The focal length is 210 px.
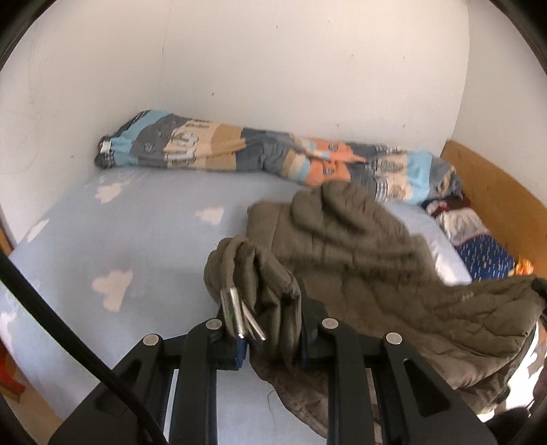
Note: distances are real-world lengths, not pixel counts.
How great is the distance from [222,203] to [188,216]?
0.366ft

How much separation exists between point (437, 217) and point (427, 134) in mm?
695

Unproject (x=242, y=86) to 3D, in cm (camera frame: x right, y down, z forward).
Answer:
(-16.6, -77.9, 95.4)

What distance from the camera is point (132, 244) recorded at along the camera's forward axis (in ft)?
1.27

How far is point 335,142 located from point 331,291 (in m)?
0.79

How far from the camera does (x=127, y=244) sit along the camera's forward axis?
38.4cm

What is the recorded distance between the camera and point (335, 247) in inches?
15.45

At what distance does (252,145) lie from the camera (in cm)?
72.3

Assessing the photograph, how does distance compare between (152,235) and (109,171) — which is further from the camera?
(109,171)

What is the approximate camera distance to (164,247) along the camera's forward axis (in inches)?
15.89

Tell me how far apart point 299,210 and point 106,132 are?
888 mm

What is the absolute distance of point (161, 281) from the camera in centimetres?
33.6

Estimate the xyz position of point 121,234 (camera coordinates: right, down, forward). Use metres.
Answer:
(-0.353, 0.013, 0.402)

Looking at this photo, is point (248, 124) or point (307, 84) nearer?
point (307, 84)

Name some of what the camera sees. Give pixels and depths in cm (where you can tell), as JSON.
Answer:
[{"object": "olive-brown quilted jacket", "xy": [369, 259], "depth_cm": 38.4}, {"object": "rolled patchwork blanket", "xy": [259, 154], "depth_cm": 73.8}, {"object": "wooden headboard", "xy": [495, 184]}]

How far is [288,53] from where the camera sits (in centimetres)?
83.2

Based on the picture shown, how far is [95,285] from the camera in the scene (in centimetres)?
28.1

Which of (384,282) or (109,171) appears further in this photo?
(109,171)
